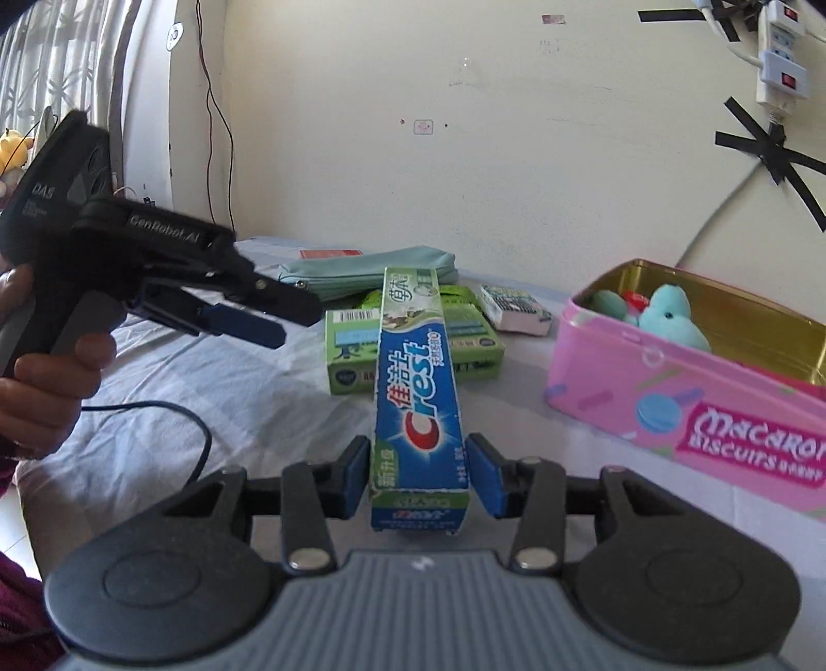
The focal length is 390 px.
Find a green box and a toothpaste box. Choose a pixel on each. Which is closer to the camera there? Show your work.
Green box: pixel (350, 361), depth ~ 24.8 cm
Toothpaste box: pixel (418, 382), depth ~ 15.9 cm
Comparison: 15.9 < 24.8
Closer: toothpaste box
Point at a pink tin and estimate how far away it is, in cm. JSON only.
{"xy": [687, 413], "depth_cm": 18.2}
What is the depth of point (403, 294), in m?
0.22
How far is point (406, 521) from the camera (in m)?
0.13
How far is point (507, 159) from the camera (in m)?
0.47
